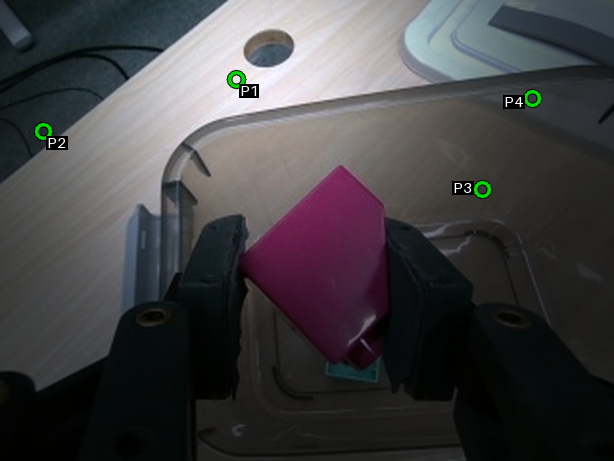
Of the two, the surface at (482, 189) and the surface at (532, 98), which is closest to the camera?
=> The surface at (532, 98)
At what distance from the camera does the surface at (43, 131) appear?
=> ~1154 mm
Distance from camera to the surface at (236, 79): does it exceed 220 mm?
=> Yes
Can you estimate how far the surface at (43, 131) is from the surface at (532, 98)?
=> ~1311 mm
